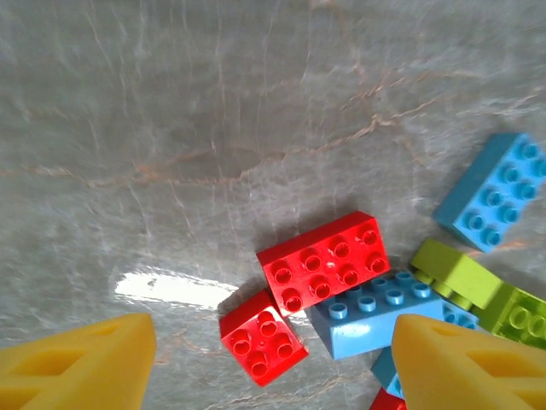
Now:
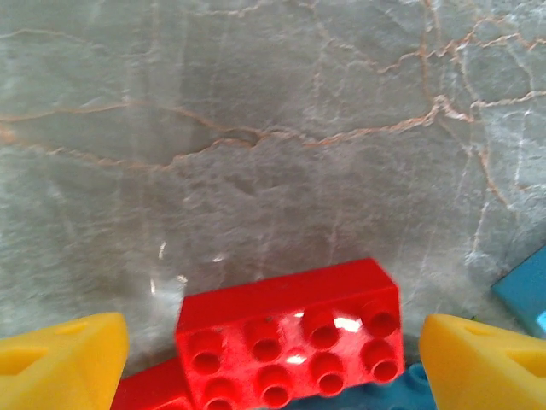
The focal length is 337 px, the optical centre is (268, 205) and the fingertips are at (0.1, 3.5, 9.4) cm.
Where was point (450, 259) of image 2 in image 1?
[403, 204]
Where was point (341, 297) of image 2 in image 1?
[347, 230]
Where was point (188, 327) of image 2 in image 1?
[268, 261]
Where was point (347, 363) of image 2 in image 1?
[358, 267]
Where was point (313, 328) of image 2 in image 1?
[336, 249]
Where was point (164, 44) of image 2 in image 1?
[229, 115]
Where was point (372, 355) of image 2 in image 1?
[370, 260]
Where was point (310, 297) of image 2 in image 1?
[330, 234]
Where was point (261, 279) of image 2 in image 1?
[298, 234]
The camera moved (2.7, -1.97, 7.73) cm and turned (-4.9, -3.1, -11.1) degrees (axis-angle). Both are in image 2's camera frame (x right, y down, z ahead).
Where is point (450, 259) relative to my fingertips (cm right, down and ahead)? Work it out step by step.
Same point in image 1: (403, 204)
Lens distortion: small
Corrected for the turn = (403, 204) rotated by (4.9, 3.1, 11.1) degrees = (425, 203)
Parallax in y = 203 − 259 = -56 px
Pixels from centre = 203 − 205 = -2 px
Depth = (focal length × move down − pixels from centre × move ahead) / parallax = (337 × (-1.97) − (-2) × 7.73) / (-56) = (-663.89 − (-15.46)) / (-56) = -648.43 / (-56) = 11.6 cm
Right of the camera = (x − centre x) × depth / focal length = (450 − 268) × 11.6 / 337 = 6.3 cm
Down from the camera = (y − centre y) × depth / focal length = (259 − 205) × 11.6 / 337 = 1.9 cm
From the fingertips = (right, down, depth) − fingertips = (6.3, 1.9, 11.6) − (0.1, 3.5, 9.4) = (6.2, -1.6, 2.2) cm
Is that point where the fingertips would close? no
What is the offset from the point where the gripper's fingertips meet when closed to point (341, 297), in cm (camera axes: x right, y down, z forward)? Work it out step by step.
Same point in image 1: (347, 230)
Lens distortion: small
Corrected for the turn = (347, 230) rotated by (4.9, 3.1, 11.1) degrees = (362, 218)
Parallax in y = 218 − 297 = -79 px
Pixels from centre = 218 − 205 = 13 px
Depth = (focal length × move down − pixels from centre × move ahead) / parallax = (337 × (-1.97) − 13 × 7.73) / (-79) = (-663.89 − 100.49) / (-79) = -764.38 / (-79) = 9.7 cm
Right of the camera = (x − centre x) × depth / focal length = (341 − 268) × 9.7 / 337 = 2.1 cm
Down from the camera = (y − centre y) × depth / focal length = (297 − 205) × 9.7 / 337 = 2.6 cm
From the fingertips = (right, down, depth) − fingertips = (2.1, 2.6, 9.7) − (0.1, 3.5, 9.4) = (2.0, -0.9, 0.3) cm
Is that point where the fingertips would close? maybe
